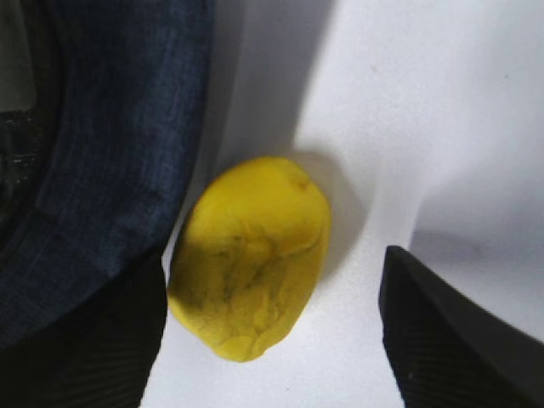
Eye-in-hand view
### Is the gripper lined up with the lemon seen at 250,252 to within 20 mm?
Yes

